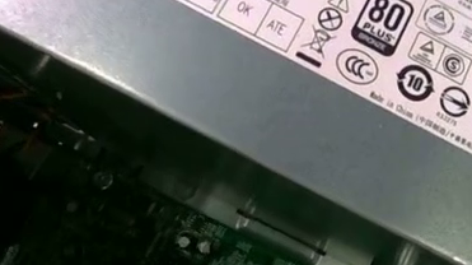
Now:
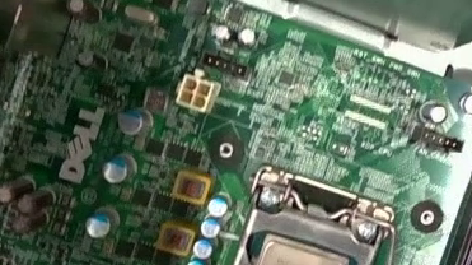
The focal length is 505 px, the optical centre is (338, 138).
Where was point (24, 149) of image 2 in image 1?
out of view
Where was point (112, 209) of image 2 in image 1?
out of view
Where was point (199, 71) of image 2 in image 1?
out of view
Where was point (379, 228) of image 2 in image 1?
out of view
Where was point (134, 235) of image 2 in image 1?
out of view
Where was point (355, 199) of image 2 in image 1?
out of view
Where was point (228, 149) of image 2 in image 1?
out of view
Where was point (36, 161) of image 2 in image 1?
out of view
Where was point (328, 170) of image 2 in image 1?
out of view
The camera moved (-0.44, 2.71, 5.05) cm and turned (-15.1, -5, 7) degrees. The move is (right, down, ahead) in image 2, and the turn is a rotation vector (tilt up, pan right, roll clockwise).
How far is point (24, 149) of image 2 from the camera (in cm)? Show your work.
Same point in image 1: out of view, so can't triangulate
Depth by eye ≈ 16.8 cm
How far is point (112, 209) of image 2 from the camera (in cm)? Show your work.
Same point in image 1: out of view, so can't triangulate
Depth by eye ≈ 17.1 cm
